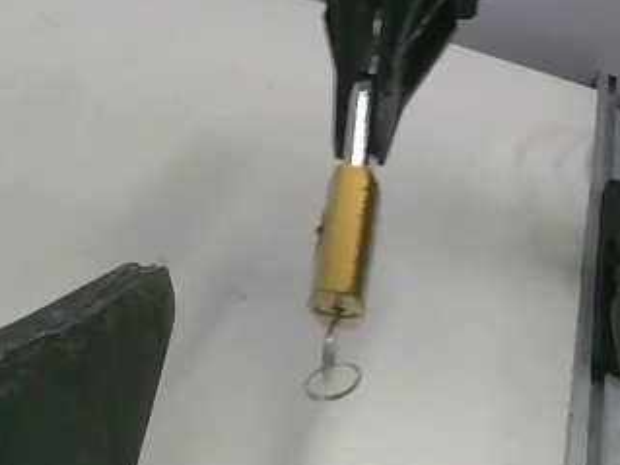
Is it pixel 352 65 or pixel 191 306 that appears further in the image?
pixel 191 306

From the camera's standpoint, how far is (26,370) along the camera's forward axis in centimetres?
9.8

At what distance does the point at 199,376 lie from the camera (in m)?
0.382

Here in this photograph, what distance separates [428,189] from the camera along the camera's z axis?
0.528m

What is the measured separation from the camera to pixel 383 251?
47.1cm

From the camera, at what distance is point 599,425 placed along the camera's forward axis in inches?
15.56

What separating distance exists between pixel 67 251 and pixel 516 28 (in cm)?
50.2

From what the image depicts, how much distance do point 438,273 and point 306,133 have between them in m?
0.158

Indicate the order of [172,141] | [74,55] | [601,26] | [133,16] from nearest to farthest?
[172,141]
[74,55]
[133,16]
[601,26]

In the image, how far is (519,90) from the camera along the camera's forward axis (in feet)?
2.180

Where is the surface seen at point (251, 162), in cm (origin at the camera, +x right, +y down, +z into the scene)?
(-3.8, -4.8, 52.0)

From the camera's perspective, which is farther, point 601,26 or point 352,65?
point 601,26

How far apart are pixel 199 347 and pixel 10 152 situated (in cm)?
19.4

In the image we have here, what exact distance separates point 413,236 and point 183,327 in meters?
0.161

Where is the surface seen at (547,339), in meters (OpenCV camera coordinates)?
(0.137, 0.062, 0.433)

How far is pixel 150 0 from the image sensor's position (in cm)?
68.0

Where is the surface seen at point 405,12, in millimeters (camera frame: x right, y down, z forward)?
(31, -71, 242)

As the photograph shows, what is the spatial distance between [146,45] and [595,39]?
1.392 feet

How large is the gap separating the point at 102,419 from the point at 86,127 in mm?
429

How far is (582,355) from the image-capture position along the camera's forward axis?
16.95 inches

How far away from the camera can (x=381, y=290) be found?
44.5 centimetres

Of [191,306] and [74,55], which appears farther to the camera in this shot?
[74,55]

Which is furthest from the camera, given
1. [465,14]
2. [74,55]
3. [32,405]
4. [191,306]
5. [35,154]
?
[74,55]
